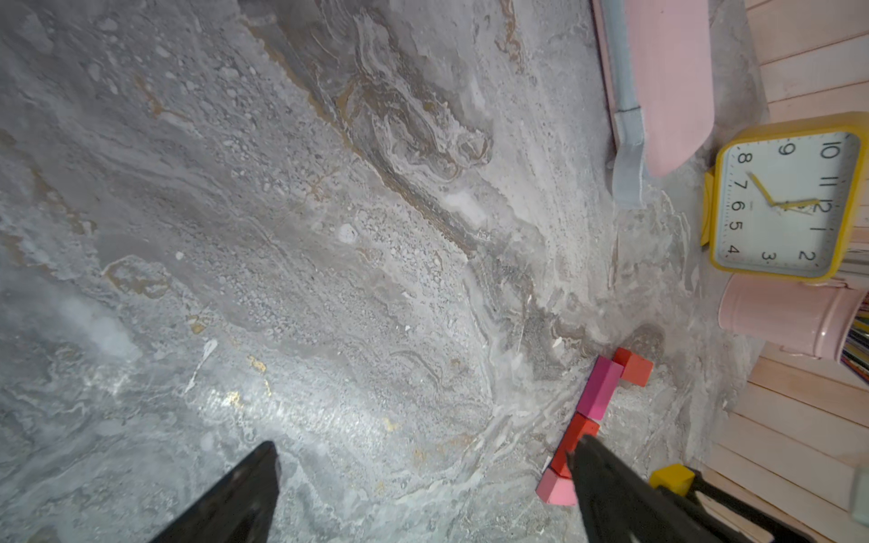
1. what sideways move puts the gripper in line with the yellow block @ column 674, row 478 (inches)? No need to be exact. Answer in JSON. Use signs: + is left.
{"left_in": -8}
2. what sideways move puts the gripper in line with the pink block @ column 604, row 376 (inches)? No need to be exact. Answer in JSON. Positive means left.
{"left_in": -7}
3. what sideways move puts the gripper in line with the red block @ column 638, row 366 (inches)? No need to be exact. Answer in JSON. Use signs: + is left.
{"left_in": -9}
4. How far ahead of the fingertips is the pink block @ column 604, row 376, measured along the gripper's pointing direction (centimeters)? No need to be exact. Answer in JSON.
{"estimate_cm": 17}
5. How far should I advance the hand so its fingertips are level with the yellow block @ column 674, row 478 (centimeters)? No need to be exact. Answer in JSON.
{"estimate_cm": 9}
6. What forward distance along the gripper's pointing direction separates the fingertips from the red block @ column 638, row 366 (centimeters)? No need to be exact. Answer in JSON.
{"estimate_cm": 20}
